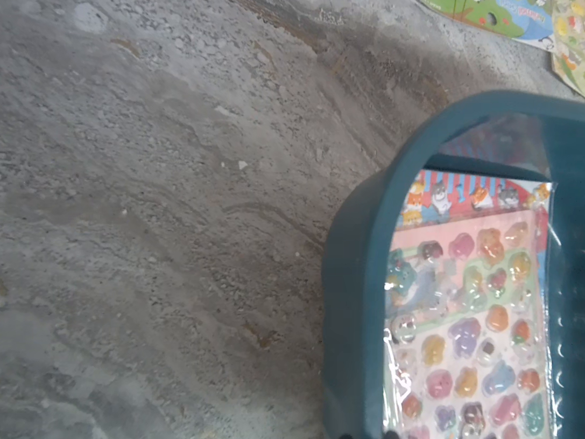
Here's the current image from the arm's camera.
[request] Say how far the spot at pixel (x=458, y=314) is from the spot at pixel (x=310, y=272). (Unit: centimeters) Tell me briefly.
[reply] Estimated: 6.5 cm.
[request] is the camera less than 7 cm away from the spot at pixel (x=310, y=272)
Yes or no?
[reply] No.
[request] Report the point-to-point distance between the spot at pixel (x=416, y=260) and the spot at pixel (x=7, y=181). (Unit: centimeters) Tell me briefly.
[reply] Looks like 14.1 cm.
